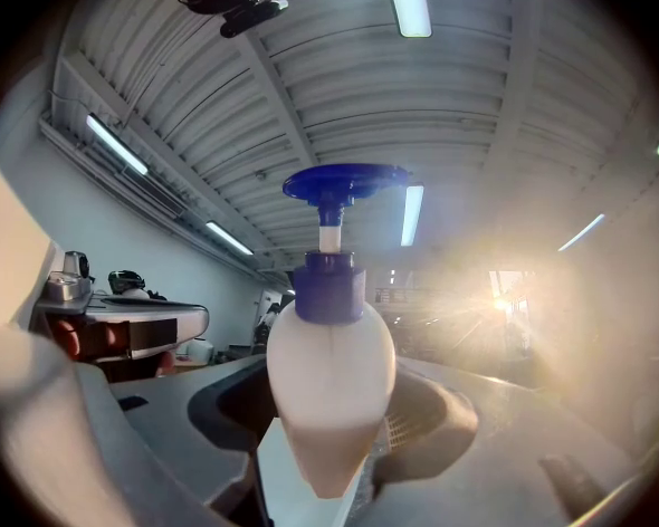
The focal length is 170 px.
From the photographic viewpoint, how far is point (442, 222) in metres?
2.289

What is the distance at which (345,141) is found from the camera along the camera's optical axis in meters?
1.488

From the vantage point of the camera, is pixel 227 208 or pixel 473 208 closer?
pixel 473 208

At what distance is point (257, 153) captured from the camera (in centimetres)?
168.2

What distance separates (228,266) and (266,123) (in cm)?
379.8

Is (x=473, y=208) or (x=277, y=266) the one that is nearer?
(x=473, y=208)

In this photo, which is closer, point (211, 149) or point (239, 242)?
point (211, 149)

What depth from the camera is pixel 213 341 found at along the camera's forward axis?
351.8 centimetres

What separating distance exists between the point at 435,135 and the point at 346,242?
82.24 inches

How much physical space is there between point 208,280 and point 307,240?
262.4 cm

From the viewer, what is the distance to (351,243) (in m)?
3.024

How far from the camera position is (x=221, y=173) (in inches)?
76.48

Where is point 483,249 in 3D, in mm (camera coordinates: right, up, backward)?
(3000, 321, -2621)

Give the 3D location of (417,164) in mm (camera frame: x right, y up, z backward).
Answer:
(931, 1077, -1565)

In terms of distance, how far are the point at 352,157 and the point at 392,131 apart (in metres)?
0.495

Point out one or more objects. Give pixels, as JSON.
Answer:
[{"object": "white bottle", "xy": [330, 364]}]

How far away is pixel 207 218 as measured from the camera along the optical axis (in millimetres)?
2879

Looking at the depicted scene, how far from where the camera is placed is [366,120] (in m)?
1.257
